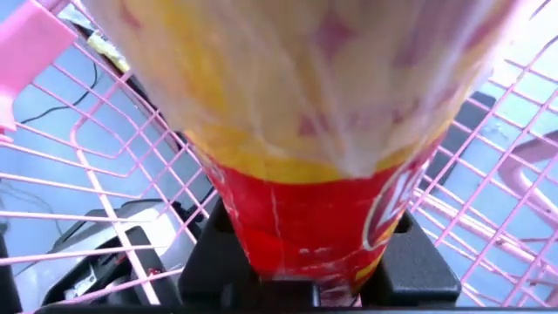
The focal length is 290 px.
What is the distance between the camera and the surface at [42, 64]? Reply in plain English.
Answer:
Roughly 7.4 in from the viewpoint.
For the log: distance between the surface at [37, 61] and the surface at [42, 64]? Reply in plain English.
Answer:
Estimated: 0.1 in.
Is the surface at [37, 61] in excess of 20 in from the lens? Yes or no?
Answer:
No
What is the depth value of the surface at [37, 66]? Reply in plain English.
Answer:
That's 7.3 in.
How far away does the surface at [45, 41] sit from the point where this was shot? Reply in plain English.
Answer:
Around 7.2 in.
